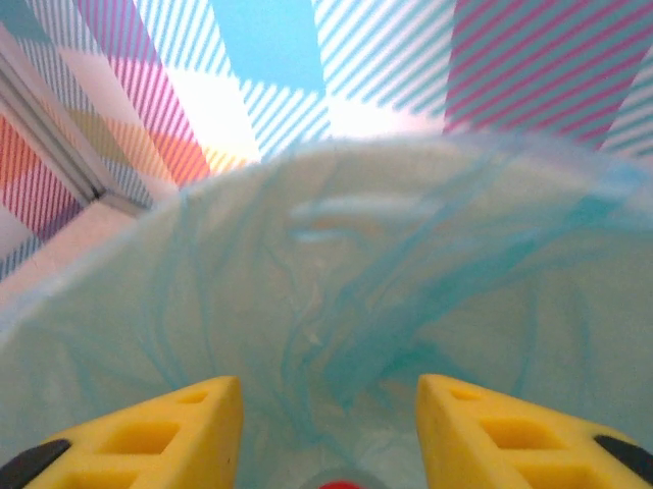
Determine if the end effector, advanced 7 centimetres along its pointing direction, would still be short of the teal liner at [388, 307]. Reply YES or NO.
YES

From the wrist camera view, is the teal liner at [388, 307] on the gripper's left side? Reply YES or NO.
NO

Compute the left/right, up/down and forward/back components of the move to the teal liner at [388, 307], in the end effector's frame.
right: 3.7 centimetres; down: 6.4 centimetres; forward: 12.8 centimetres

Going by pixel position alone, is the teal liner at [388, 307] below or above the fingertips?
above

